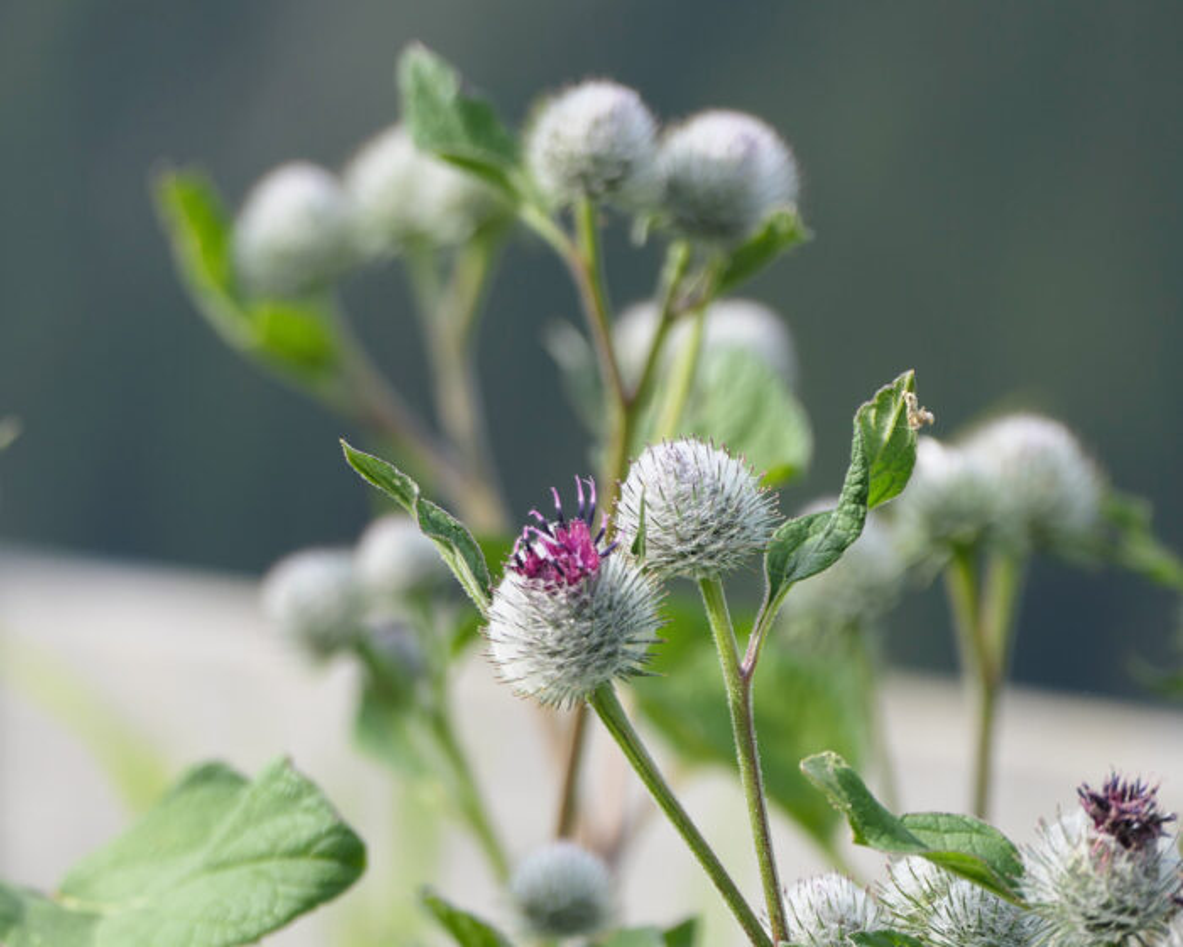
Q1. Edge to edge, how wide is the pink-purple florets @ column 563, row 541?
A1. I'd say 1.4 cm.

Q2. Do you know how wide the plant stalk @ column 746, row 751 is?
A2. About 0.3 cm.

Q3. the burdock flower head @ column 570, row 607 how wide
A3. Around 2.2 cm across.

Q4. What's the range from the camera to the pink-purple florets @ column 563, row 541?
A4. Approximately 30.9 cm.

